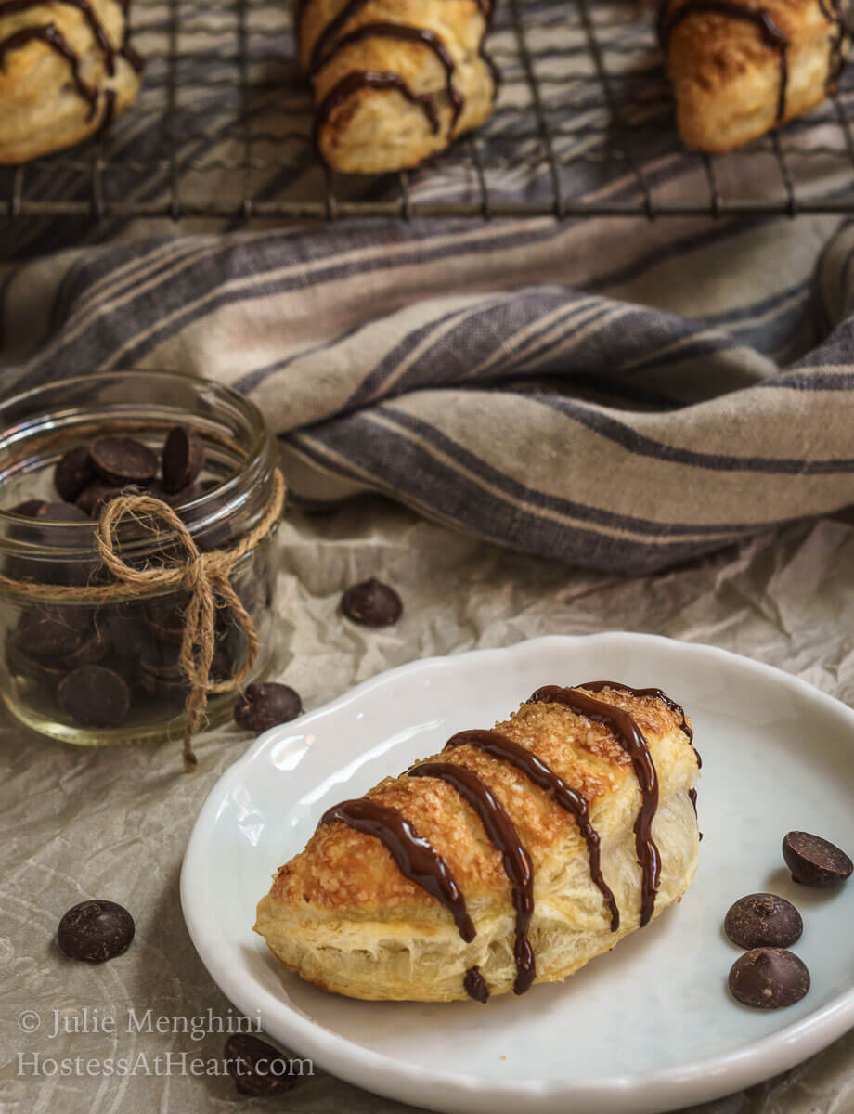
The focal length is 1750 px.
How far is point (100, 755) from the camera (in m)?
0.477
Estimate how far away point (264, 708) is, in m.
0.480
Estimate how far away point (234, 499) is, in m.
0.459
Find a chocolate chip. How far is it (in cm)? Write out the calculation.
Location: (769, 978)
Edge pixels: (730, 979), (808, 978)
Apparent size = √((808 − 730)² + (979 − 978)²) = 78 px
Actual size ≈ 1.7 cm
Depth = focal length × actual size / apparent size = 1750 × 1.7 / 78 = 38.1 cm
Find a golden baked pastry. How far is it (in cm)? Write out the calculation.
Location: (498, 852)
Edge pixels: (278, 956), (696, 758)
Apparent size = √((696 − 278)² + (956 − 758)²) = 463 px
Actual size ≈ 10.0 cm
Depth = focal length × actual size / apparent size = 1750 × 10.0 / 463 = 37.8 cm
